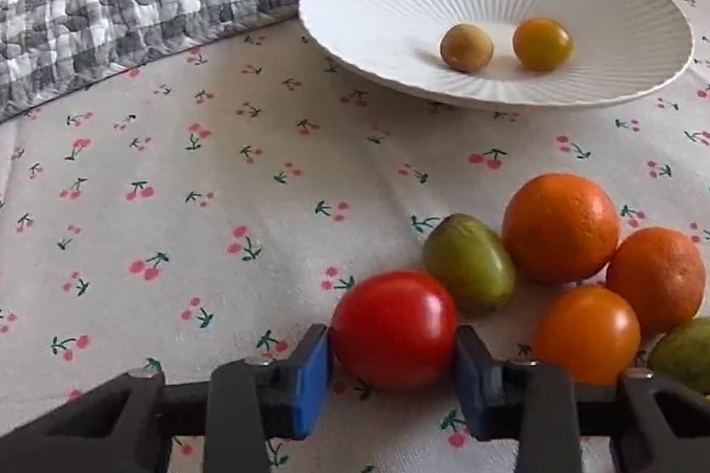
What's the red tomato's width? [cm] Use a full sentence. The breadth of the red tomato is about 3.5 centimeters.
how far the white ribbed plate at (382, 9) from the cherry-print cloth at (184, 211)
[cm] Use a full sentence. A string stretched from the white ribbed plate at (382, 9) to the cherry-print cloth at (184, 211) would measure 16.6 centimeters.
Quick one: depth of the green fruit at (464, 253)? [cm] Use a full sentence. The camera's distance to the green fruit at (464, 253) comes out to 17.3 centimeters.
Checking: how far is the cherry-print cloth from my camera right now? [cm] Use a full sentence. In this image, the depth of the cherry-print cloth is roughly 22.1 centimeters.
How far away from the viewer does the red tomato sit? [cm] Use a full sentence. Measured from the camera, the red tomato is 14.0 centimeters away.
